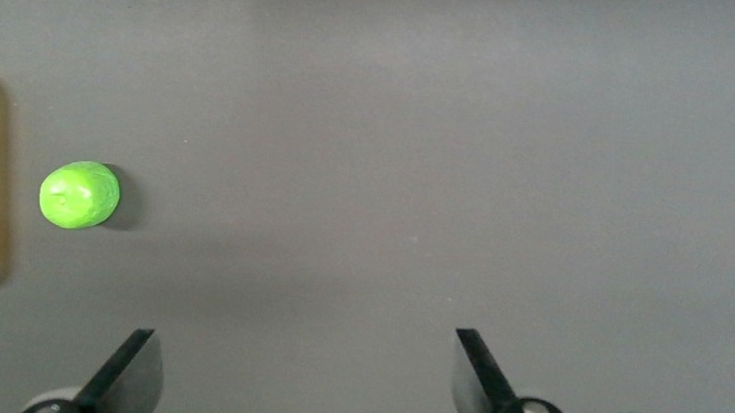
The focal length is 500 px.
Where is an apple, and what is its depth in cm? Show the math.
Pixel: (78, 197)
Endpoints: (72, 162), (85, 226)
Size in the image = sqrt((85 - 72)^2 + (226 - 162)^2) = 65 px
True size ≈ 7.1 cm
Depth = focal length * true size / size in the image = 500 * 7.1 / 65 = 54.6 cm
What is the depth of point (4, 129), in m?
0.582
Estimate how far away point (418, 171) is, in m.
0.575
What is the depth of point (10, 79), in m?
0.574
